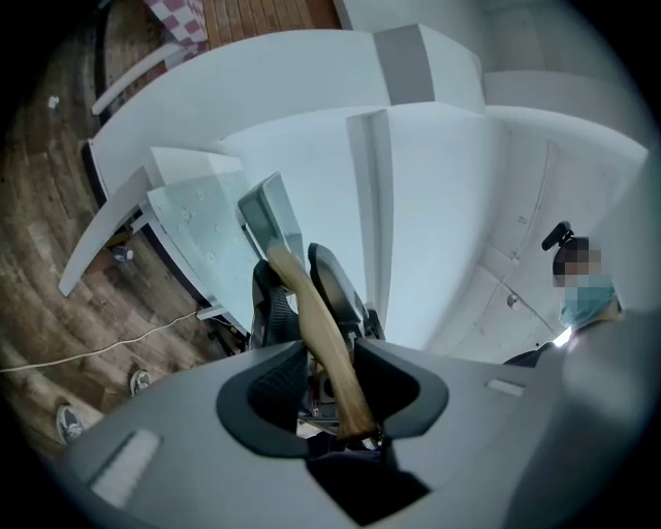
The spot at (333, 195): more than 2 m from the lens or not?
No

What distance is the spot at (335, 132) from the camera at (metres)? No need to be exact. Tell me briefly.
0.66 m, roughly.

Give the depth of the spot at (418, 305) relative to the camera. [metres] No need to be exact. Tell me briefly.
That's 1.61 m.

